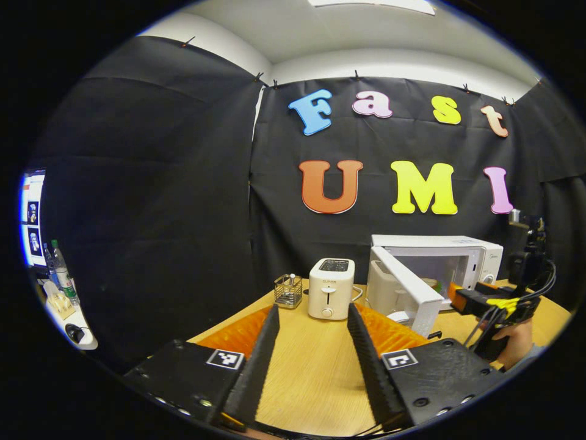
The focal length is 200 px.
In the actual world, point (265, 167) is how far from point (290, 149)?
Answer: 16.3 cm.
Please report the distance between the lens and point (290, 149).
Answer: 95.1 cm.
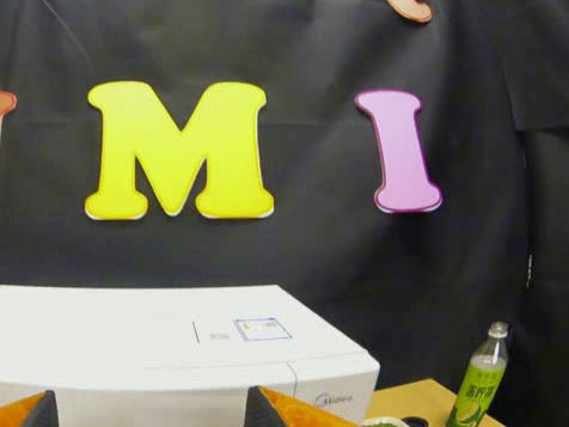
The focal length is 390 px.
In the actual world, point (414, 236) is how far from point (243, 108)?
Answer: 43.9 cm.
Please report the distance between the lens and point (384, 52).
Answer: 78.9 cm.
